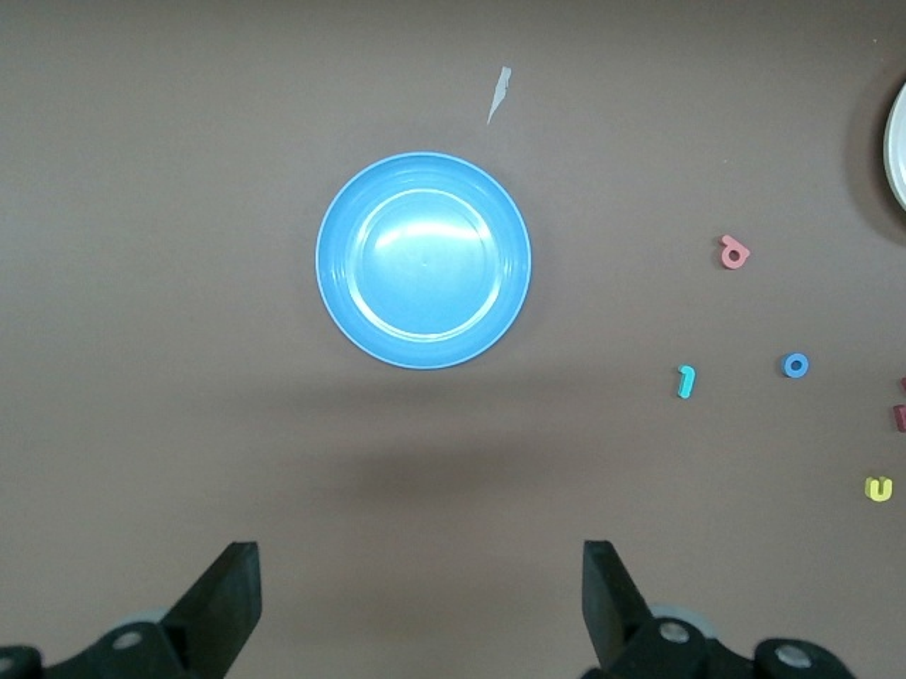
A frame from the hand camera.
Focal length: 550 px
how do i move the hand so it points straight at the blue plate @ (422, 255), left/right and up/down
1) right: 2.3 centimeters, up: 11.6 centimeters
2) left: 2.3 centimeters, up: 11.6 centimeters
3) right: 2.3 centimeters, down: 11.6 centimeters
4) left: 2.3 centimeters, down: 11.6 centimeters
2
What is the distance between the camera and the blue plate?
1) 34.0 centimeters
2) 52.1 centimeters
2
